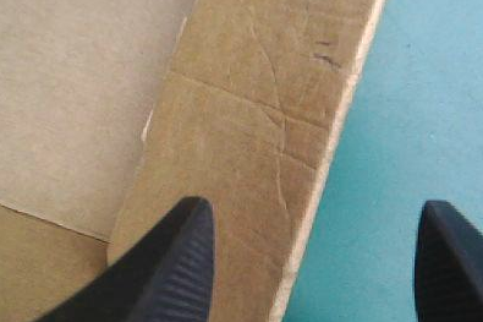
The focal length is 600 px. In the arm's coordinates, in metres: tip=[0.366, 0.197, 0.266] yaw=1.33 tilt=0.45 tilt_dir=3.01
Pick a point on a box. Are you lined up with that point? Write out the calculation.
Box: pixel (84, 104)
Spot straight below the gripper: (327, 177)
Gap right in the picture ≈ -0.119 m
Gap up in the picture ≈ 0.033 m
Picture right, in the arm's axes = (cos(yaw), sin(yaw)) = (cos(1.33), sin(1.33)) = (0.238, 0.971)
Picture up, in the arm's axes = (-sin(yaw), cos(yaw)) = (-0.971, 0.238)
Move = gap right · picture right + gap up · picture up = -0.119 · (0.238, 0.971) + 0.033 · (-0.971, 0.238) = (-0.060, -0.108) m
Target = tip + move = (0.366, 0.197) + (-0.060, -0.108) = (0.306, 0.089) m
Distance to move = √((-0.060)² + (-0.108)²) = 0.124 m
Lined up (within 0.02 m)? 0.124 ≥ 0.02, so no
